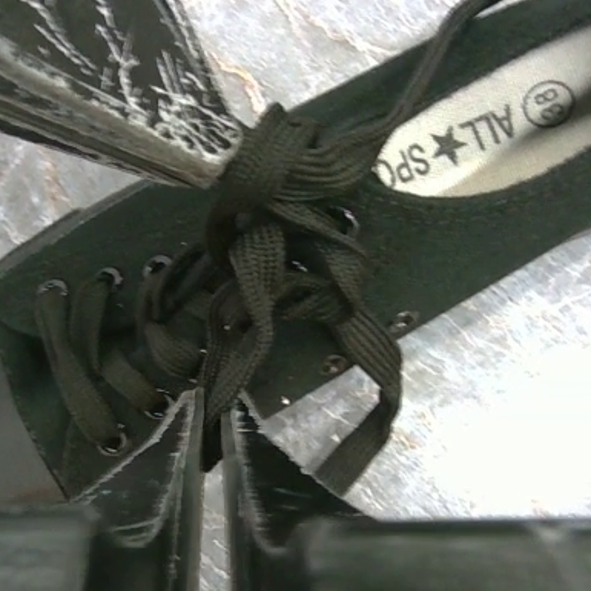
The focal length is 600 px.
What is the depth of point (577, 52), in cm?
16.0
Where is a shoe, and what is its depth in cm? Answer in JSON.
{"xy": [367, 208], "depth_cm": 13.0}
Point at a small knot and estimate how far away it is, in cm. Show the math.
Location: (270, 149)
Opposite edges: (207, 250), (293, 117)
Span in pixels = √((293 − 207)² + (250 − 117)²) = 158 px
Physical span ≈ 3.1 cm
Depth = focal length × physical span ÷ span in pixels = 600 × 3.1 ÷ 158 = 11.8 cm
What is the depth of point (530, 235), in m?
0.137
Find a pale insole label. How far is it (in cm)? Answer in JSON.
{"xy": [565, 95], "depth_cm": 16.3}
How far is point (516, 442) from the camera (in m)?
0.182
